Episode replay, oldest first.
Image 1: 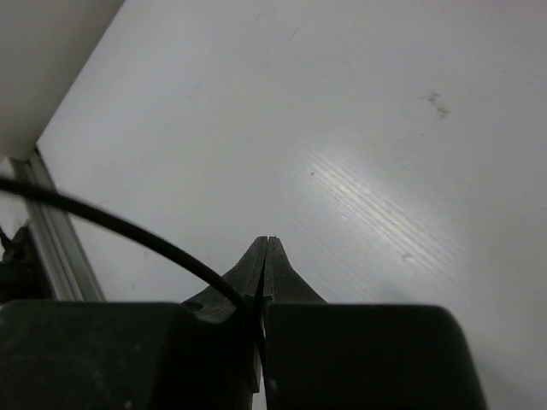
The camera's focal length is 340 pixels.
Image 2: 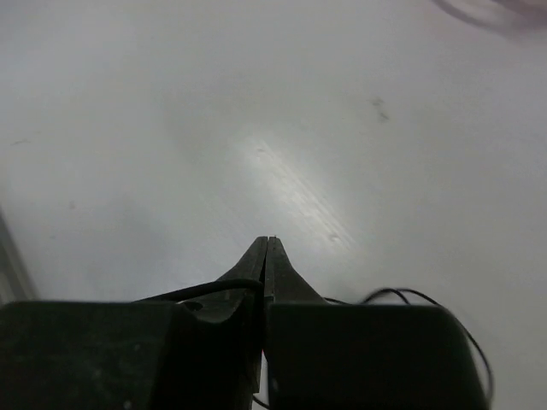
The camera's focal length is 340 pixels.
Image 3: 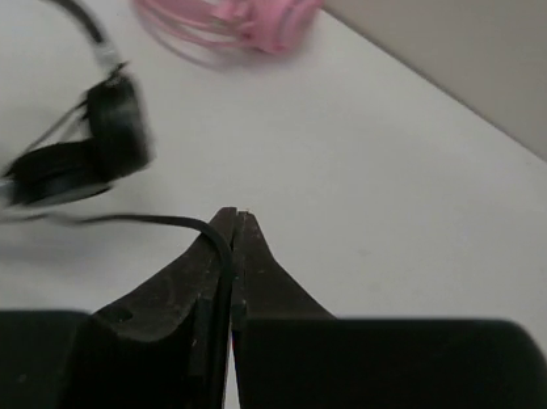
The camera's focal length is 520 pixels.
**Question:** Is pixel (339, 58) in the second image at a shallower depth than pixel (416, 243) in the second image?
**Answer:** No

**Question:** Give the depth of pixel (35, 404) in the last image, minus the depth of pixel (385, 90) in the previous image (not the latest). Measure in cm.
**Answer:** -26.9 cm

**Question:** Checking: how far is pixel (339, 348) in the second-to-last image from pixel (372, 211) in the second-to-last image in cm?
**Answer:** ~26.0 cm

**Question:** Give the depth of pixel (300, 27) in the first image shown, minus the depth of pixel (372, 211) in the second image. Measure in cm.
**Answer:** 6.9 cm

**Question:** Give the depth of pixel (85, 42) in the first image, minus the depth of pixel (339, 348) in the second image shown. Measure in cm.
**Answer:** 57.4 cm

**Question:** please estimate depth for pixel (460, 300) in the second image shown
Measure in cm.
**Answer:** ~25.1 cm

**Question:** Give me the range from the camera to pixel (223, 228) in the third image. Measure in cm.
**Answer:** ~13.1 cm

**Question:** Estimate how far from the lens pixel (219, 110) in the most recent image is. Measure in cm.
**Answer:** ~55.6 cm

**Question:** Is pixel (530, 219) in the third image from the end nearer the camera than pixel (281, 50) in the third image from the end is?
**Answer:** Yes

